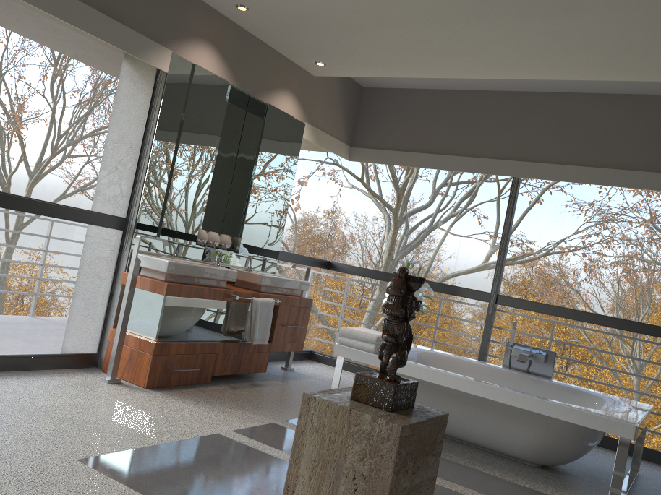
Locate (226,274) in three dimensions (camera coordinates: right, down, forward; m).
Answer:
(-0.78, 0.20, 4.82)

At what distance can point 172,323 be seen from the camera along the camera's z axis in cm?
439

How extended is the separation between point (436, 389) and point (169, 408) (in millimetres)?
1776

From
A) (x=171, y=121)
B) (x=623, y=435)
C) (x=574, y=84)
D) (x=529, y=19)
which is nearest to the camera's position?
(x=623, y=435)

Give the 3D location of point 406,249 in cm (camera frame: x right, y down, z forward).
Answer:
(233, 7, 1988)

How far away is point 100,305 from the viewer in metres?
7.53

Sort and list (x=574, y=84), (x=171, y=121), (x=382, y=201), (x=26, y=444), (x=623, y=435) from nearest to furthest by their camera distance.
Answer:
(x=26, y=444) → (x=623, y=435) → (x=171, y=121) → (x=574, y=84) → (x=382, y=201)

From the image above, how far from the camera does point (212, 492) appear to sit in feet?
8.88

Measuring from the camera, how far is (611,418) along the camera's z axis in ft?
12.0

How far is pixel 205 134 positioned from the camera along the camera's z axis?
4.93 meters

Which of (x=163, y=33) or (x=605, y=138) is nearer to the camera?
(x=163, y=33)

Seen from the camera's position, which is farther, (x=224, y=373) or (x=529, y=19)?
(x=224, y=373)

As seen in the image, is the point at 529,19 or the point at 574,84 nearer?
the point at 529,19

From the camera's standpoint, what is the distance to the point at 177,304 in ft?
14.5

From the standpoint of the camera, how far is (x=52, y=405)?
345cm

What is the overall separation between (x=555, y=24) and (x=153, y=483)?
3.46m

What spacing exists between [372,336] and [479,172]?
8.10ft

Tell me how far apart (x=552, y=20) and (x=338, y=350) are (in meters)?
2.57

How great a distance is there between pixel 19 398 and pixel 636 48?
14.0 ft

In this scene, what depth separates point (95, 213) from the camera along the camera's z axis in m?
4.31

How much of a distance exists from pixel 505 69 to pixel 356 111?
2217 mm

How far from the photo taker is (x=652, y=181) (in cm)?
540

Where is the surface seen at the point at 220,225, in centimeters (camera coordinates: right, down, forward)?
(-97, -20, 561)
